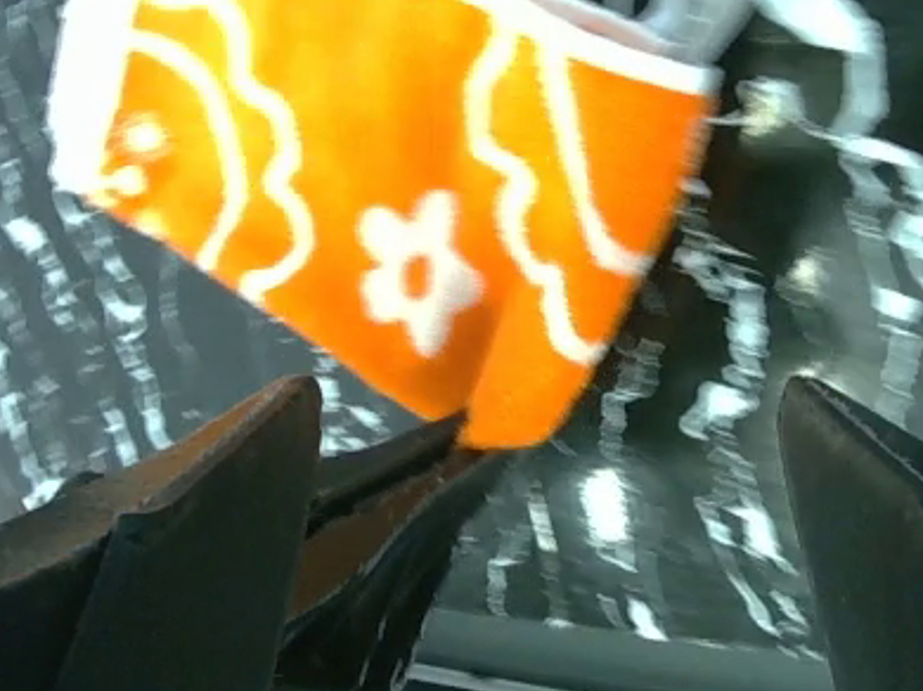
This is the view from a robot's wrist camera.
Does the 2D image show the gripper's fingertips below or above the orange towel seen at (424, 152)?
In the 2D image, the gripper's fingertips are below the orange towel seen at (424, 152).
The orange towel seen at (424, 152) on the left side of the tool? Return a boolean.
True
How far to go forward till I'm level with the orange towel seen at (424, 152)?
The orange towel seen at (424, 152) is 12.3 cm ahead.
